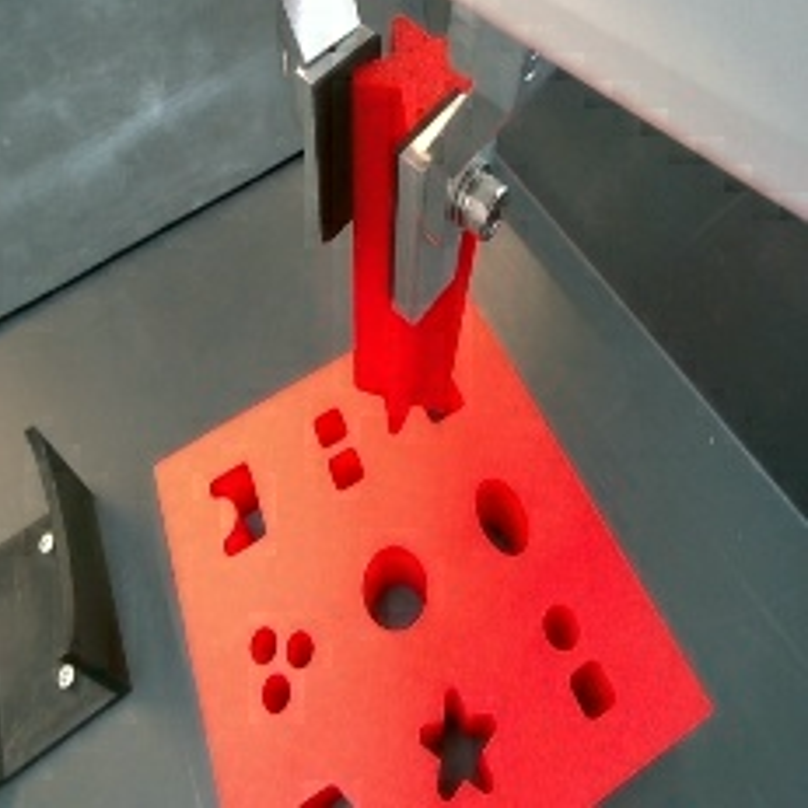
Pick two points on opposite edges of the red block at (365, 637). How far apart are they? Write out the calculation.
Actual size ~ 22.3 cm
Edges: (207, 727), (594, 508)
Size in pixels = sqrt((594 - 207)**2 + (727 - 508)**2) = 445 px
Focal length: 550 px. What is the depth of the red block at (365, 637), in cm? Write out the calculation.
Depth = focal length * actual size / size in pixels = 550 * 22.3 / 445 = 27.6 cm
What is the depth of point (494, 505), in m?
0.330
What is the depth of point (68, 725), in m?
0.322
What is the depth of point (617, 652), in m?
0.270
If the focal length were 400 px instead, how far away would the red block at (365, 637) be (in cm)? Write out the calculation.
Depth = focal length * actual size / size in pixels = 400 * 22.3 / 445 = 20.0 cm
